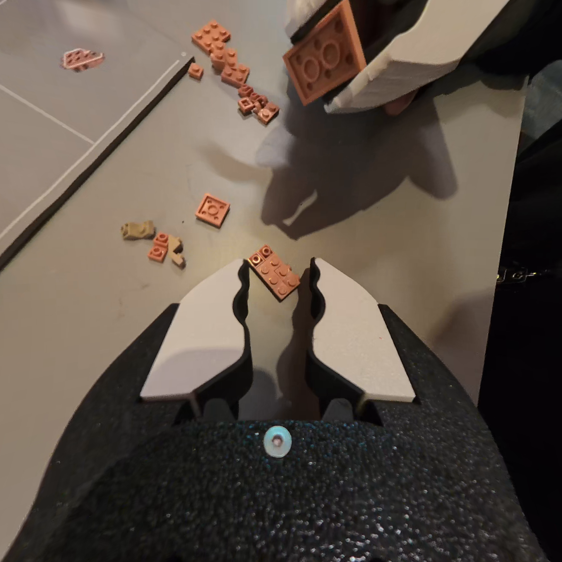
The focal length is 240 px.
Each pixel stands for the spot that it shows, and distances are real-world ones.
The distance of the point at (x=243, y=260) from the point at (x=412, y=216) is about 0.135 m.
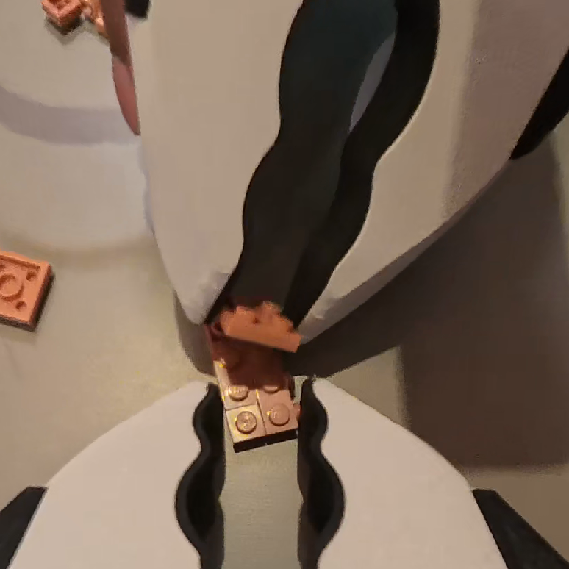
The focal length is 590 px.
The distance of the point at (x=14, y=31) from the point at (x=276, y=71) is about 0.112 m.
